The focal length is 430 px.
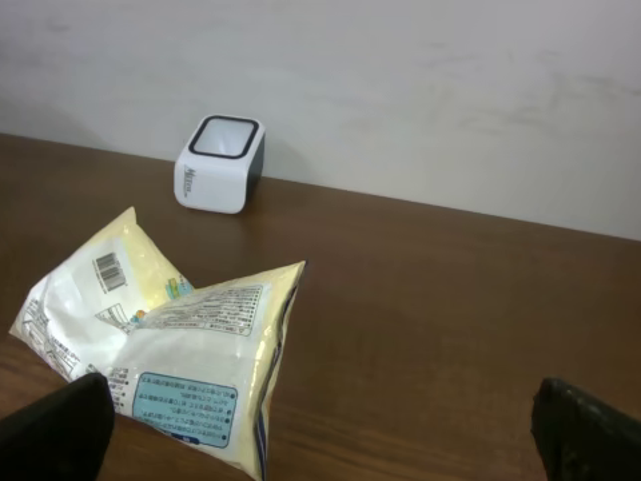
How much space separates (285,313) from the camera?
0.28 metres

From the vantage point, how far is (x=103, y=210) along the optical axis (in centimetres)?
51.9

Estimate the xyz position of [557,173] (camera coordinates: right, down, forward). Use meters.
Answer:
(0.303, -0.086, 0.549)

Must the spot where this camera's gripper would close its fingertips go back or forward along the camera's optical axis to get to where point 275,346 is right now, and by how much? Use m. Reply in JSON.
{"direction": "forward", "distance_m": 0.171}

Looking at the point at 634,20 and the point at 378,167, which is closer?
the point at 634,20

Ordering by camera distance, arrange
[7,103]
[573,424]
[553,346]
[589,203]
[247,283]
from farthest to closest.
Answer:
[7,103]
[589,203]
[553,346]
[247,283]
[573,424]

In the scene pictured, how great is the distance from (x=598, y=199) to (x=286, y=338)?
0.45 m

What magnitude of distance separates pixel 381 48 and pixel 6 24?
1.809 feet

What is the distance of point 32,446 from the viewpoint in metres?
0.07

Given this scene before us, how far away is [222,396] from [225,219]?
30.5cm

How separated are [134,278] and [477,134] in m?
0.44

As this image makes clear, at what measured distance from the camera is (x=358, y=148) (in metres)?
0.60

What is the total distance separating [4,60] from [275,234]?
20.90 inches

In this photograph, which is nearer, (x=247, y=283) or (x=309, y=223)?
(x=247, y=283)

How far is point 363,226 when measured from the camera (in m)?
0.54

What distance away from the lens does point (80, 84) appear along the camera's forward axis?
64.8 centimetres

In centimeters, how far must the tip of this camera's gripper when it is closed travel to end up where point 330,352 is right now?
25.8

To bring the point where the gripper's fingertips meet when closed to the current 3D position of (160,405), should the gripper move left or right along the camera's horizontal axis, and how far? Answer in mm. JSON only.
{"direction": "left", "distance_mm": 92}

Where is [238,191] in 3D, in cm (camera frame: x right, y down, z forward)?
(-9.9, -5.9, 52.2)

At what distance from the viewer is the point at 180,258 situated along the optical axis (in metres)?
0.45

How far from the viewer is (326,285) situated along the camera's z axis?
16.77 inches

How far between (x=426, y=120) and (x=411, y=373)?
34.6 cm

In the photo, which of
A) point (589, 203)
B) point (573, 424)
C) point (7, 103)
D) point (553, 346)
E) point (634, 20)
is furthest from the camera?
point (7, 103)

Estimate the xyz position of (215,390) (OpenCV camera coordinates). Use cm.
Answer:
(-6.0, 8.6, 24.9)

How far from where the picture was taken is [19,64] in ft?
2.15

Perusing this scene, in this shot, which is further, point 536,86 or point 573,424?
point 536,86

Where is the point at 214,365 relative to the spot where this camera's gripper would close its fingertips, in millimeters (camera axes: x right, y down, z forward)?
(-63, 39, 161)
